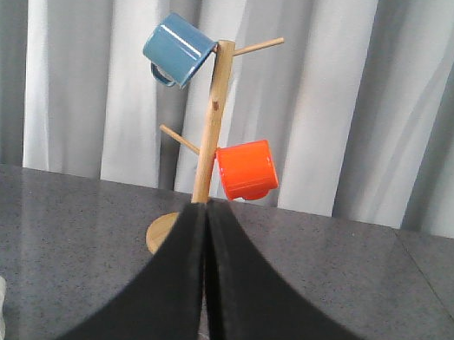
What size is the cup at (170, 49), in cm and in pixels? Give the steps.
True size ≈ 6.9 cm
Endpoints: (151, 35), (197, 69)
Apparent size = √((197 − 151)² + (69 − 35)²) = 57 px
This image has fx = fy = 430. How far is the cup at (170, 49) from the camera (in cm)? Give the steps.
Distance = focal length × true size / apparent size = 430 × 6.9 / 57 = 52.1 cm
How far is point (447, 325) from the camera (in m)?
0.529
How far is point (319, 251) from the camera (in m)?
0.637
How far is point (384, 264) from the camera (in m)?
0.634
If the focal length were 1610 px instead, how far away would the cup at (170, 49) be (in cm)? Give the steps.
Distance = focal length × true size / apparent size = 1610 × 6.9 / 57 = 194.9 cm
